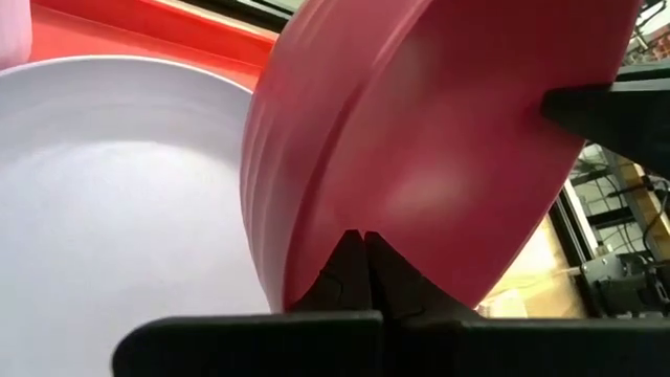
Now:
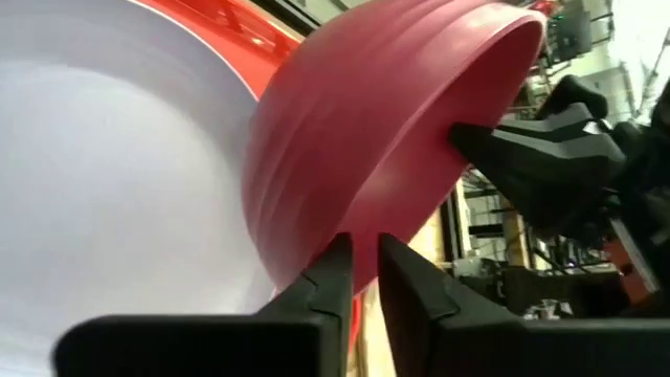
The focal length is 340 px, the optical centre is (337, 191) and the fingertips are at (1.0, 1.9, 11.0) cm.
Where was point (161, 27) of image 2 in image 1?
[171, 74]
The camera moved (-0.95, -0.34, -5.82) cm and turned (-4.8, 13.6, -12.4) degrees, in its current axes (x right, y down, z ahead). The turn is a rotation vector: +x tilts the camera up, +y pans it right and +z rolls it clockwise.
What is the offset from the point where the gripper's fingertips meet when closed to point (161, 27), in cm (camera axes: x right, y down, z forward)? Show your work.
Same point in image 1: (171, 74)
Lens distortion: small
With the camera's turn undone = (171, 74) rotated by (4.8, -13.6, 12.4) degrees = (87, -31)
Disparity in x = 87 - 161 = -74 px
Pixels from centre = 87 - 337 = -250 px
Depth = (focal length × move right - pixels from centre × move ahead) / disparity = (340 × (-0.95) - (-250) × (-5.82)) / (-74) = (-323 - 1455) / (-74) = -1778 / (-74) = 24.0 cm
Right of the camera = (x - centre x) × depth / focal length = (161 - 337) × 24.0 / 340 = -12.4 cm
Down from the camera = (y - centre y) × depth / focal length = (27 - 191) × 24.0 / 340 = -11.6 cm
From the fingertips = (right, down, depth) - fingertips = (-12.4, -11.6, 24.0) - (1.0, 1.9, 11.0) = (-13.4, -13.5, 13.0) cm
Between the fingers? no
